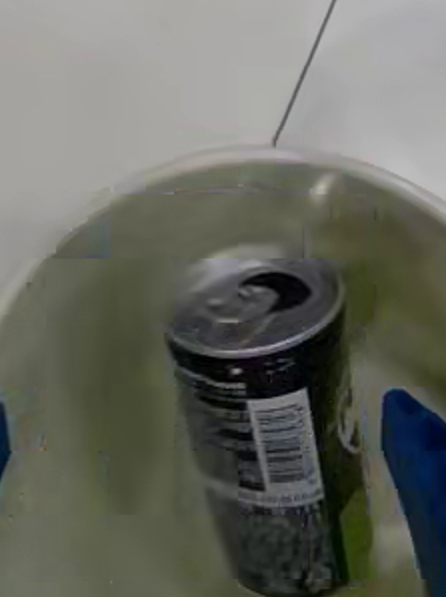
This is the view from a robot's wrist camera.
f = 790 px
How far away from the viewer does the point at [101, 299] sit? 32.2 cm
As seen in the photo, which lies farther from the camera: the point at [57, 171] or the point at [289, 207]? the point at [57, 171]
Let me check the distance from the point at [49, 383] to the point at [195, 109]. 25.8 cm
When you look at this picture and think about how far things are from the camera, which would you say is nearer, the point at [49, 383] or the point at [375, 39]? the point at [49, 383]
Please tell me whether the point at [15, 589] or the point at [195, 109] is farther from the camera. the point at [195, 109]
